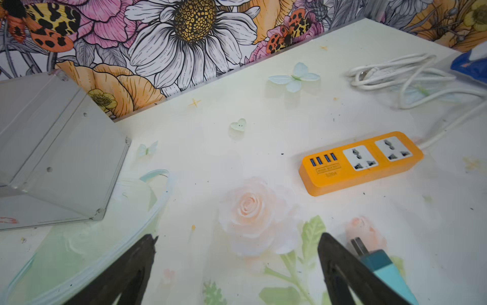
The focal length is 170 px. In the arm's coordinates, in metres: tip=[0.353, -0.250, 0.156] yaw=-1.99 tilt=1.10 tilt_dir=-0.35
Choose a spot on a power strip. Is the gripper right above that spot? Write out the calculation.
Power strip: pixel (383, 156)
Spot straight below the gripper: (256, 263)
Error right in the picture ≈ 0.189 m
Error up in the picture ≈ 0.116 m
Picture right, in the arm's axes = (cos(yaw), sin(yaw)) = (cos(-1.99), sin(-1.99)) = (-0.407, -0.913)
Picture up, in the arm's axes = (-sin(yaw), cos(yaw)) = (0.913, -0.407)
Move = error right × picture right + error up × picture up = 0.189 × (-0.407, -0.913) + 0.116 × (0.913, -0.407) = (0.029, -0.220) m
New position = tip + move = (0.353, -0.250) + (0.029, -0.220) = (0.382, -0.470) m
Length of the move = √(0.029² + (-0.220)²) = 0.222 m
Lined up (within 0.02 m)? 0.222 ≥ 0.02, so no
